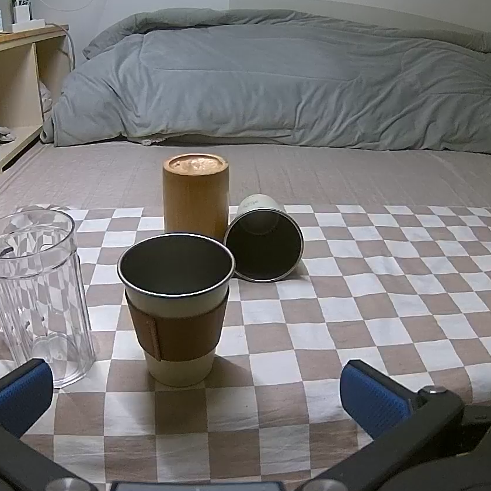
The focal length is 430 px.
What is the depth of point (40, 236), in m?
0.337
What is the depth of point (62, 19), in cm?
131.4
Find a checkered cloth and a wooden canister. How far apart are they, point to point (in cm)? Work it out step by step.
Checkered cloth: at (344, 320), depth ≈ 40.2 cm
Wooden canister: at (195, 195), depth ≈ 42.6 cm
Offset across the image ≈ 18.9 cm
Depth offset = 42.6 − 40.2 = 2.4 cm
Total distance = √(offset across the image² + depth offset²) = √(18.9² + 2.4²) = 19.1 cm
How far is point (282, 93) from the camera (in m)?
1.091
